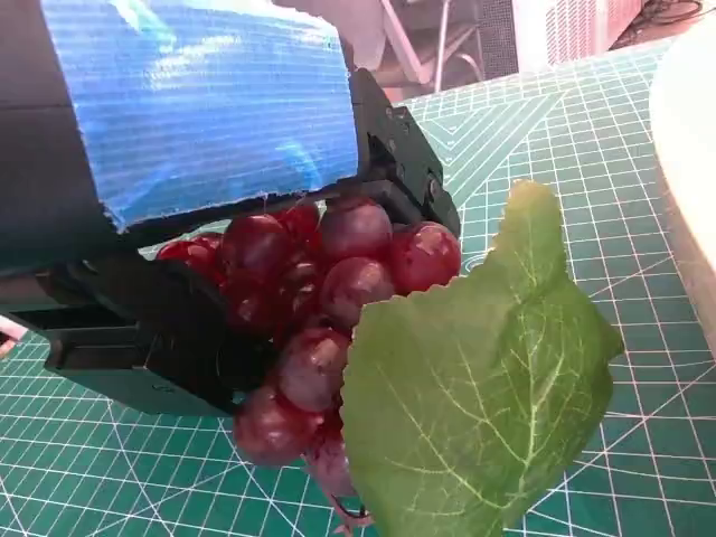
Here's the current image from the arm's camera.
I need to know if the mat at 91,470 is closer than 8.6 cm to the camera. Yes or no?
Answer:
no
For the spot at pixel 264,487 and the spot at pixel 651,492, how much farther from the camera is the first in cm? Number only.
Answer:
3.1
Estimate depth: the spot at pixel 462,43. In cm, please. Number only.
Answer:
150.2
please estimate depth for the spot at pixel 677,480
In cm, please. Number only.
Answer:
9.6
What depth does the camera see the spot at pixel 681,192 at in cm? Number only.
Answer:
8.1
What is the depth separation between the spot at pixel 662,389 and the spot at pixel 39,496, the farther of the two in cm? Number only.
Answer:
4.1
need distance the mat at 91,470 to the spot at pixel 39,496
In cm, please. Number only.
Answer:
1.9
